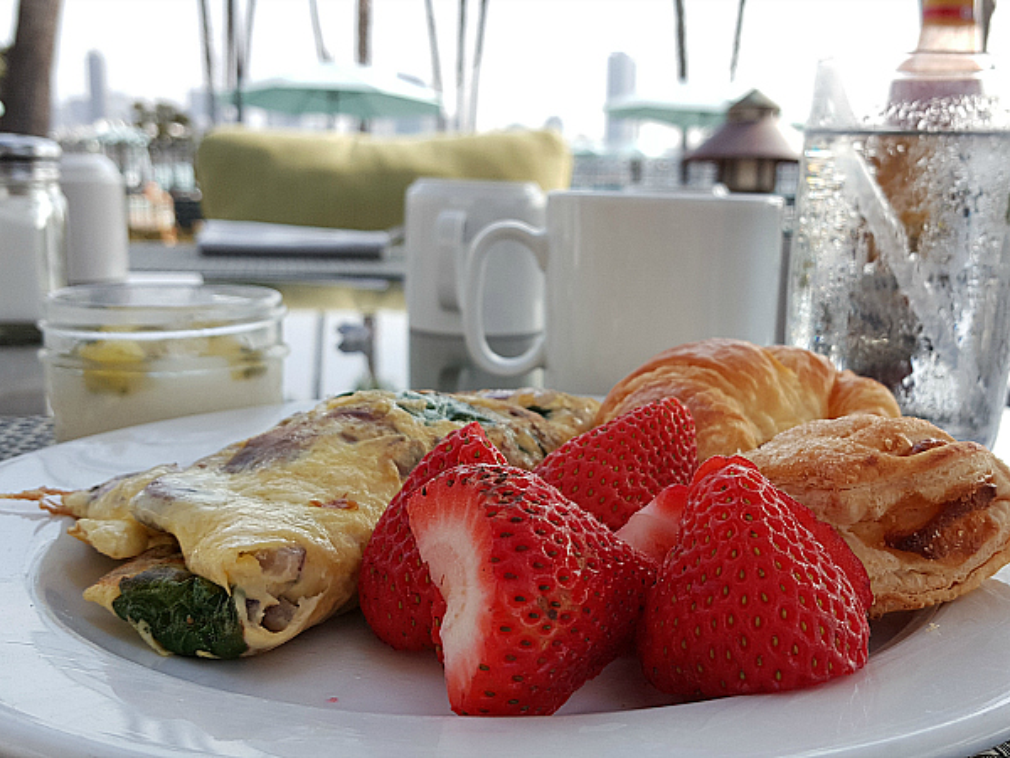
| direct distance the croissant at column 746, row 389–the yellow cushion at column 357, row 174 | 46.0 inches |
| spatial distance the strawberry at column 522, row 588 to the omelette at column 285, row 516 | 2.8 inches |
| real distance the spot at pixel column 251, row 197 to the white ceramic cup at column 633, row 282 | 42.2 inches |
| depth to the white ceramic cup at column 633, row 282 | 16.9 inches |
